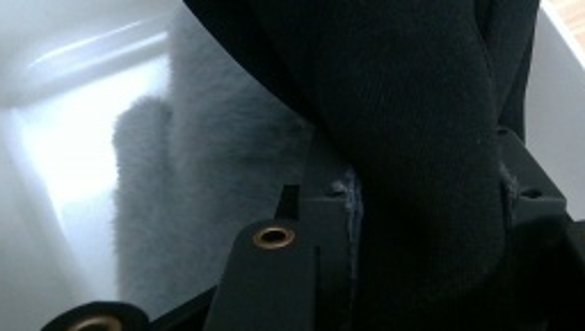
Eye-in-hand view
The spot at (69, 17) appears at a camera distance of 23.3 cm.
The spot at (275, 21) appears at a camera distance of 9.8 cm.
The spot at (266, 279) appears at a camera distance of 6.5 cm.
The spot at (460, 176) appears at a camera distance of 7.7 cm.
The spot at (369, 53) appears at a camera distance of 8.5 cm.
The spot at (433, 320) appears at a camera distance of 7.5 cm.
